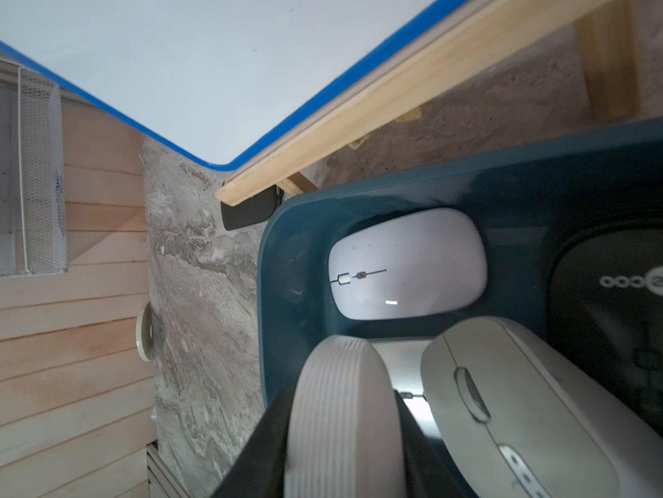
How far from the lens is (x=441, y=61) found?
0.087 m

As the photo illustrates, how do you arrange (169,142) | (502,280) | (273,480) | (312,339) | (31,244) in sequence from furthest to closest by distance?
1. (31,244)
2. (312,339)
3. (169,142)
4. (502,280)
5. (273,480)

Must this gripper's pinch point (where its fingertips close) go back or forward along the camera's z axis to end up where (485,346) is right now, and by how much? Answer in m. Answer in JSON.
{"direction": "forward", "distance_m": 0.019}

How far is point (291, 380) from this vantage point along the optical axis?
0.208m

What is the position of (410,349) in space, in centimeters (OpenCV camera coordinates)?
(4.8, 5.7, 16.9)

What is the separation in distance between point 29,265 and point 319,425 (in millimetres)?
669

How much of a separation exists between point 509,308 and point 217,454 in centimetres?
44.3

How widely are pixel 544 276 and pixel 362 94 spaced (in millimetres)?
113

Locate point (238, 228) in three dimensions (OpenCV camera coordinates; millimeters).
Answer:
(-111, -23, 334)

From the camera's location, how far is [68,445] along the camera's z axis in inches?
22.62

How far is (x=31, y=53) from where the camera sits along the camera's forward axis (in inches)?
5.04

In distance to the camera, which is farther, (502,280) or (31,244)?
(31,244)

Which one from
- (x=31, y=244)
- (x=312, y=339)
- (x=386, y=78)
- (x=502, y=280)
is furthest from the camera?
(x=31, y=244)

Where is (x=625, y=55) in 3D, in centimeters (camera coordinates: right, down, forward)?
(10.3, -6.3, 9.3)

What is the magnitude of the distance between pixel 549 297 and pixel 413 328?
7.8 cm

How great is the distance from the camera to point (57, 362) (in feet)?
1.861

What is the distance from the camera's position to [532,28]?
0.074 metres

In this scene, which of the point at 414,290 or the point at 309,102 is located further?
the point at 414,290

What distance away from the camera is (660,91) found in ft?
0.356

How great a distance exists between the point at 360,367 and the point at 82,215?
2.435 feet

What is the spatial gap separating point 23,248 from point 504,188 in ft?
2.333

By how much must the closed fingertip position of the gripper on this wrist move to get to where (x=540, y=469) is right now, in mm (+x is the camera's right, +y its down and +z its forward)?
(73, 25, 4)

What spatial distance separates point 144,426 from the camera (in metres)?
0.663

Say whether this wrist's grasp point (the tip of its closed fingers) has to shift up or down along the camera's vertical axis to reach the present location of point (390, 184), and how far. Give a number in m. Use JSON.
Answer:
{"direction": "up", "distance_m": 0.077}

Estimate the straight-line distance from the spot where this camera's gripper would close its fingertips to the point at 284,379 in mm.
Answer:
122

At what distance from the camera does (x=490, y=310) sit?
0.507 ft
